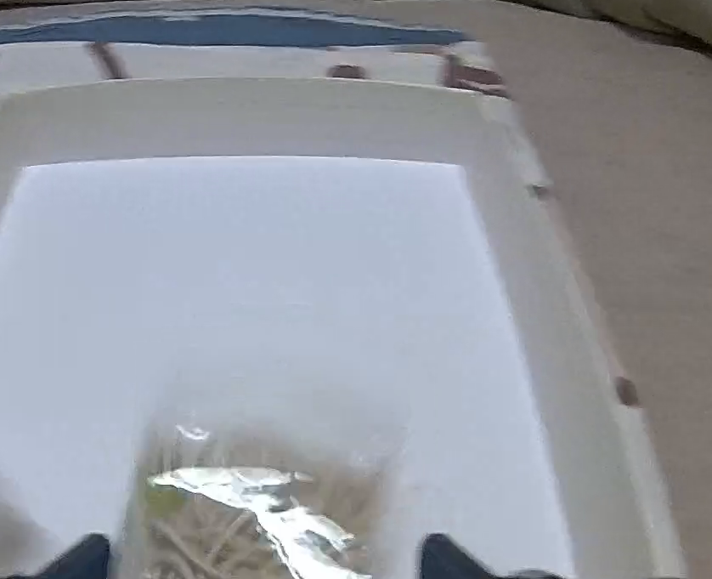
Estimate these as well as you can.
depth at the spot at pixel 134,424 = 236 mm.
range to the spot at pixel 285,559 = 181 mm.
farther from camera (the spot at pixel 315,366 vs the spot at pixel 271,42) = The spot at pixel 271,42.
